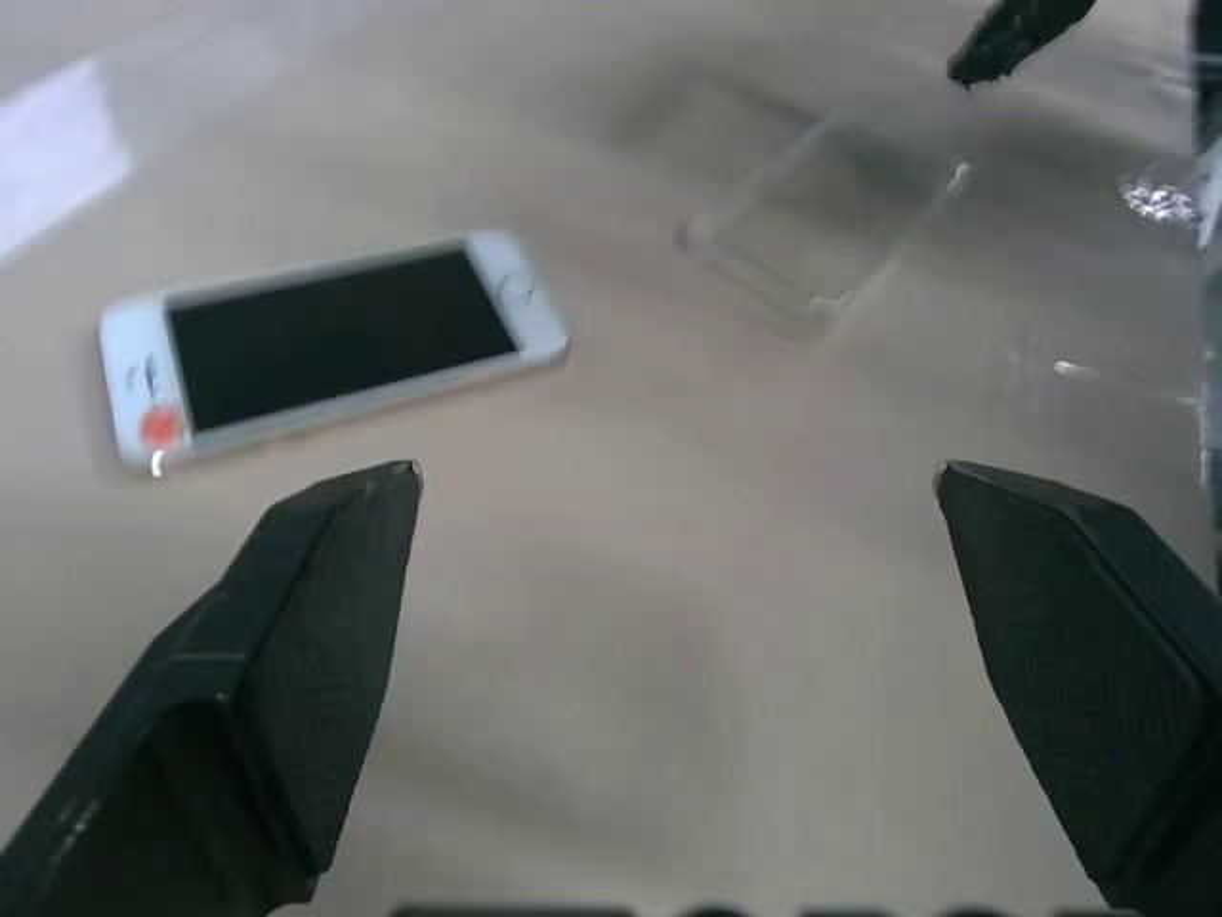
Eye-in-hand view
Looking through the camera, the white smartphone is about 19.3 centimetres away.
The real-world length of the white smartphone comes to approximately 11.8 centimetres.
